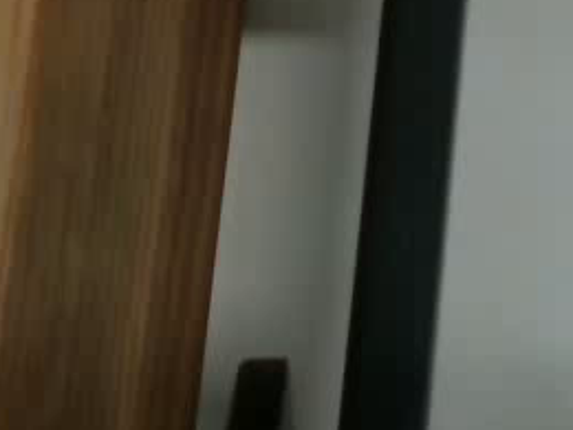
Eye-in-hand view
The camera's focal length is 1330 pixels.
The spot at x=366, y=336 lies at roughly 221 millimeters from the camera.
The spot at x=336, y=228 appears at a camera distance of 290 millimeters.
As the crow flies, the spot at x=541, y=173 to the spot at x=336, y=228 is 46 millimeters.
